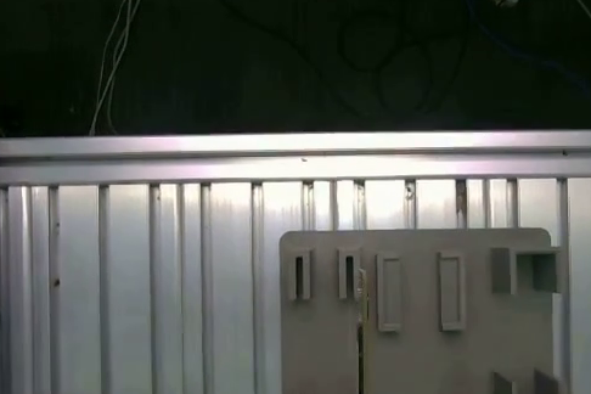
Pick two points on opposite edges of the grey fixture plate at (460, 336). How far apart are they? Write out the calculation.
Actual span: about 20.6 cm
Edges: (283, 354), (552, 351)
Span in the image = sqrt((552 - 283)^2 + (354 - 351)^2) = 269 px
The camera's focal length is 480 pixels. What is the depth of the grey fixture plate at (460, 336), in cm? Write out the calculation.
Depth = focal length * actual span / span in the image = 480 * 20.6 / 269 = 36.8 cm
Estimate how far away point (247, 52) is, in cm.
119.3
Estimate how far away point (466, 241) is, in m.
0.367
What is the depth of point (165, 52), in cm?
119.4
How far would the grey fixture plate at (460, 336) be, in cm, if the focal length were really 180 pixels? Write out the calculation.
Depth = focal length * actual span / span in the image = 180 * 20.6 / 269 = 13.8 cm
